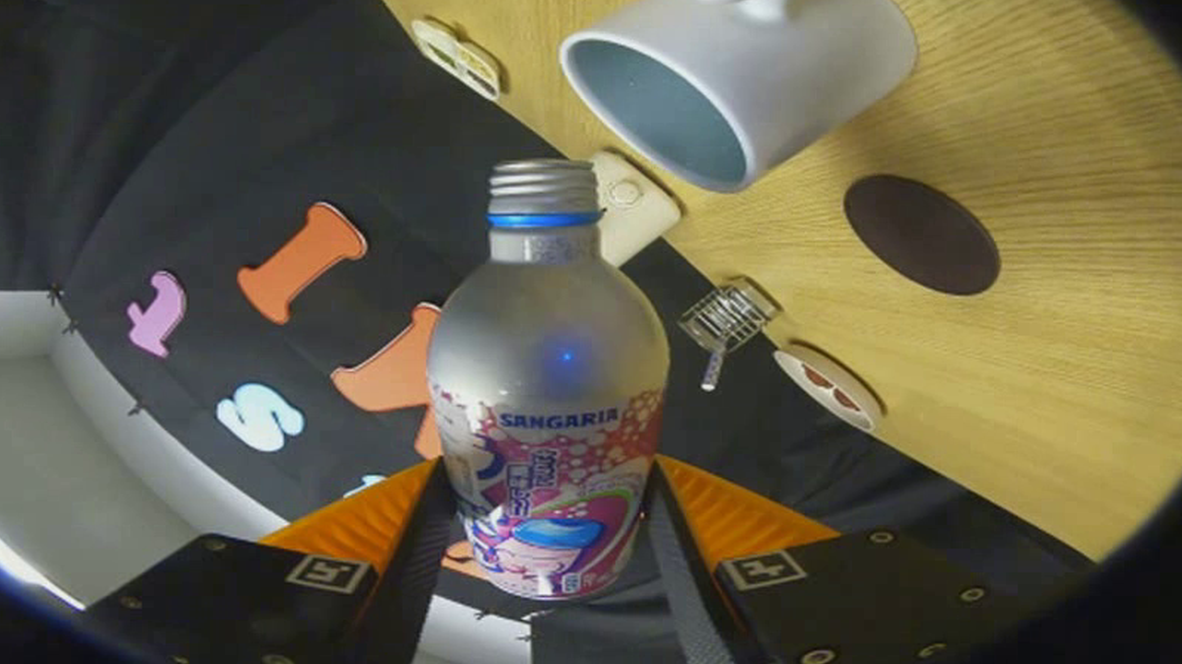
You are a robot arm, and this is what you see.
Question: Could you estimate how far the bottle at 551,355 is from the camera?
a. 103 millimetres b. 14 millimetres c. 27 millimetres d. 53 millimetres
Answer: a

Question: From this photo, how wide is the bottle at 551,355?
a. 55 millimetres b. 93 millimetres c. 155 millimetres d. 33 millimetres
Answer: a

